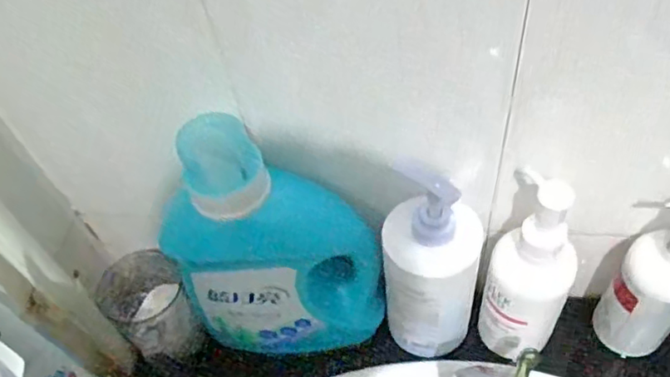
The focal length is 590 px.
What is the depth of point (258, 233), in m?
0.469
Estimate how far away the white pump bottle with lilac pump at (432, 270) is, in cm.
52.3
